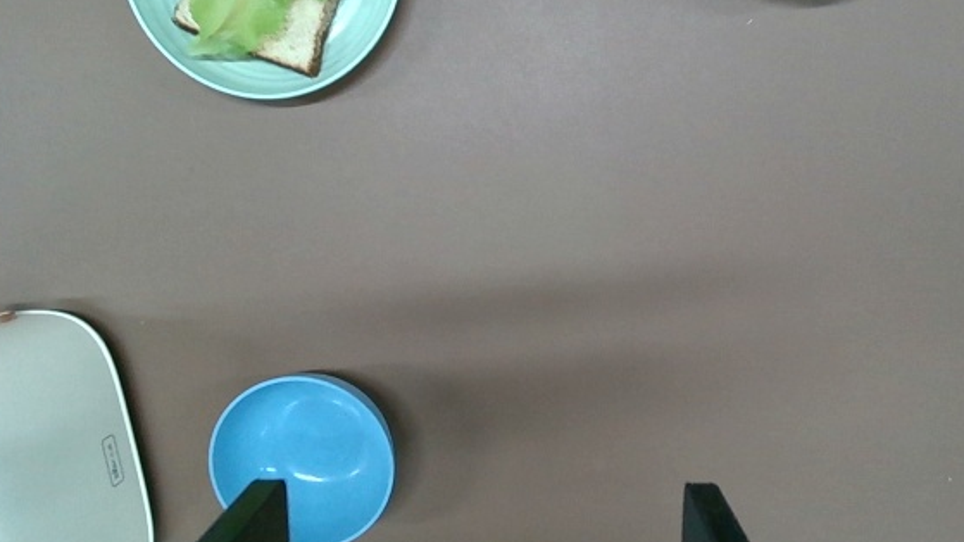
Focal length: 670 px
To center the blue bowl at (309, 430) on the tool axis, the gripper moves 16.5 centimeters left and 11.7 centimeters down.
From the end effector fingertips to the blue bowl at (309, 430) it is 40.7 centimeters.
